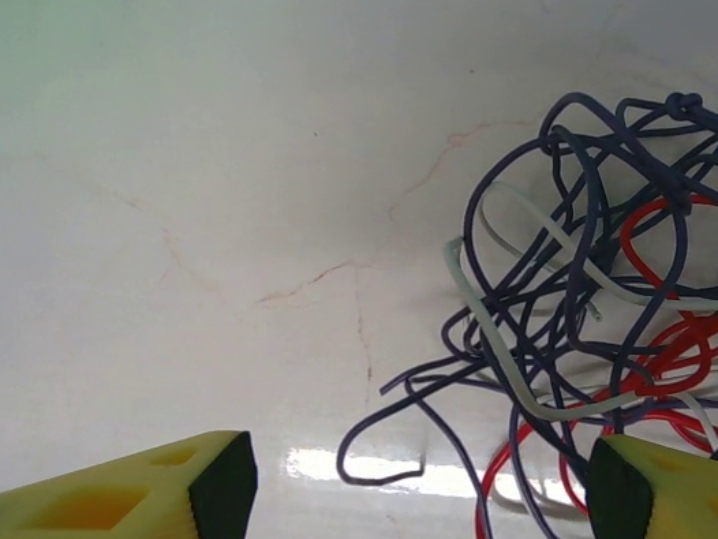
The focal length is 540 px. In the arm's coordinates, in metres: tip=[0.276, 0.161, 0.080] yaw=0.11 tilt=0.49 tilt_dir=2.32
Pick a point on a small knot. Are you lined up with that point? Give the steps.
Small knot: at (679, 103)
Going straight down, the gripper lands at: (486, 368)
Gap right in the picture: about 0.047 m
Gap up in the picture: about 0.071 m
Picture right, in the arm's axes = (cos(yaw), sin(yaw)) = (cos(0.11), sin(0.11)) = (0.994, 0.110)
Picture up, in the arm's axes = (-sin(yaw), cos(yaw)) = (-0.110, 0.994)
Move = gap right * picture right + gap up * picture up = 0.047 * (0.994, 0.110) + 0.071 * (-0.110, 0.994) = (0.039, 0.076) m
New position = tip + move = (0.276, 0.161) + (0.039, 0.076) = (0.315, 0.237) m
Distance to move = sqrt(0.039^2 + 0.076^2) = 0.085 m
Lined up (within 0.02 m)? 0.085 >= 0.02, so no
